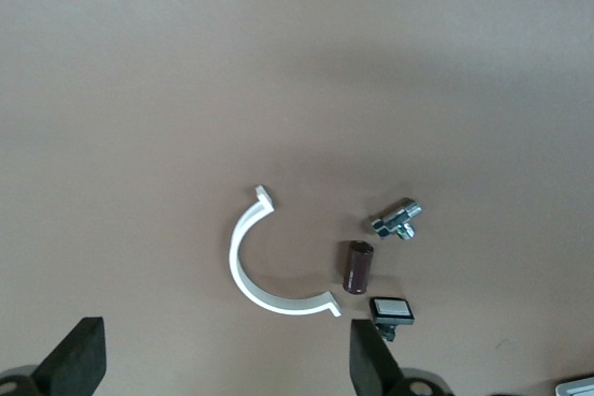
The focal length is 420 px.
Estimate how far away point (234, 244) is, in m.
0.503
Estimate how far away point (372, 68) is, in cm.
44.4
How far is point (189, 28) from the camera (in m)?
0.432
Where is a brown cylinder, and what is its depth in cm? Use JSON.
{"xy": [361, 252], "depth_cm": 50.2}
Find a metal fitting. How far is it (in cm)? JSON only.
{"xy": [396, 220], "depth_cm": 48.8}
